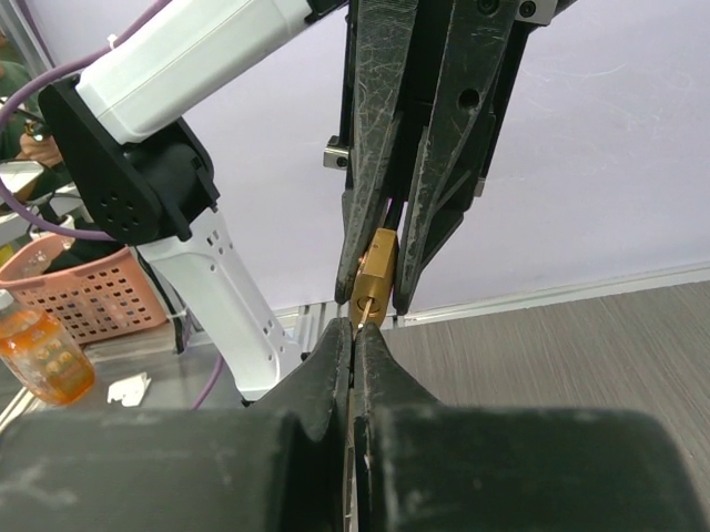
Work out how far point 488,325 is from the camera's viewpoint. Approx. 706 mm
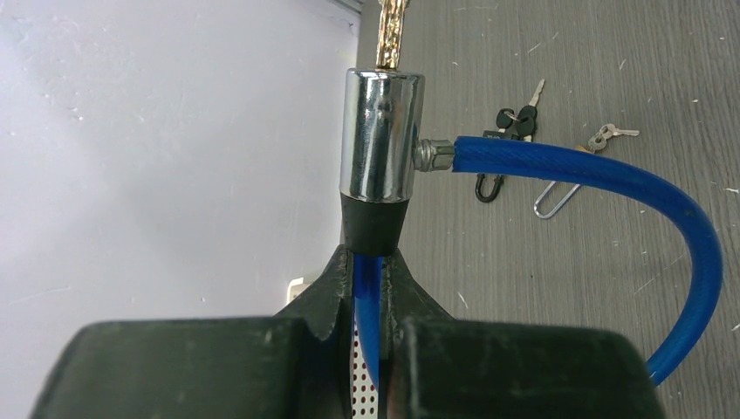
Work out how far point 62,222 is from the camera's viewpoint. Approx. 547 mm
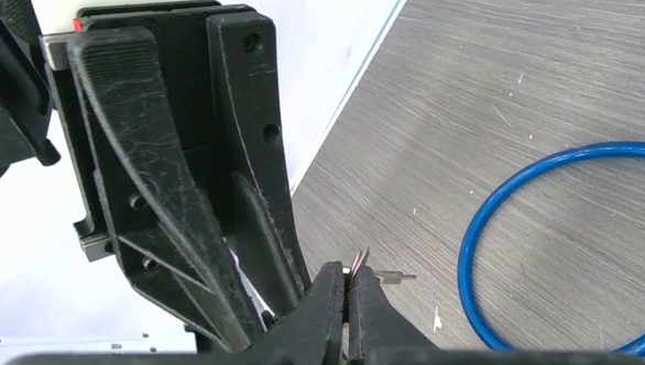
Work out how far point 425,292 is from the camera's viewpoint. Approx. 447 mm
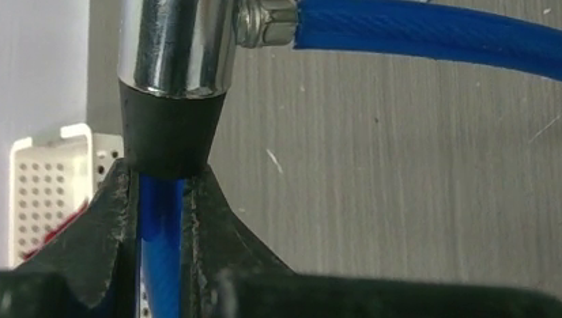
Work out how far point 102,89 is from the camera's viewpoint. Approx. 679 mm
